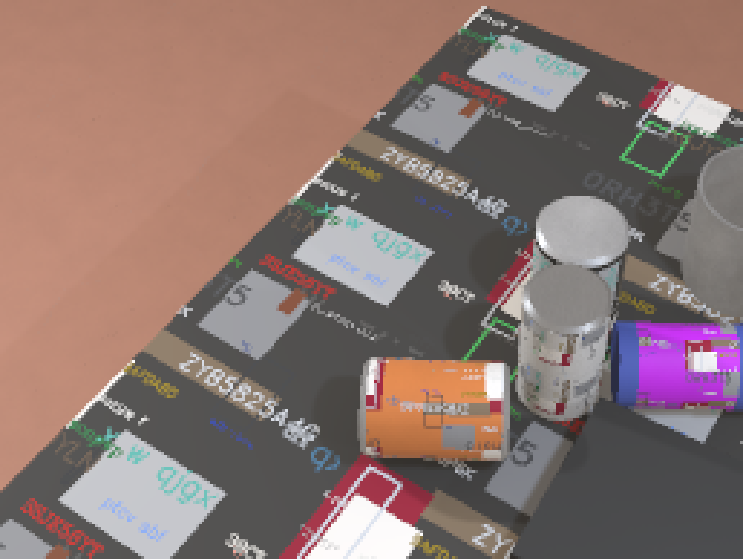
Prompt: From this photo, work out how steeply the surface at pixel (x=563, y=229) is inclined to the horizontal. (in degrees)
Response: 0

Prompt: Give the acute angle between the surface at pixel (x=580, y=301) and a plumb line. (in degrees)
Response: 90

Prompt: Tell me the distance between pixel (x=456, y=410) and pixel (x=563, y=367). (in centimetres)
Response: 8.5

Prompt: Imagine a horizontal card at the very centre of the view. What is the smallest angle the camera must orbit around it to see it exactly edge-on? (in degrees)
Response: 51

